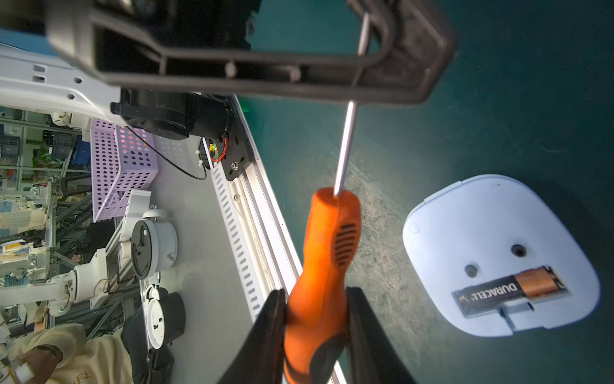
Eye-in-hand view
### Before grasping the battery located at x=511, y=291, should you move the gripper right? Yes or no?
yes

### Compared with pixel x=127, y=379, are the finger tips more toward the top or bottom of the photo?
top

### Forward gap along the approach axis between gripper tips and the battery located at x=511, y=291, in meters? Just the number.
0.032

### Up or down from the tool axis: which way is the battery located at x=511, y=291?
down

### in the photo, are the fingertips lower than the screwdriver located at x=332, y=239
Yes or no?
yes

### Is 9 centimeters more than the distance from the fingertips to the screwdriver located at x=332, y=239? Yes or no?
yes

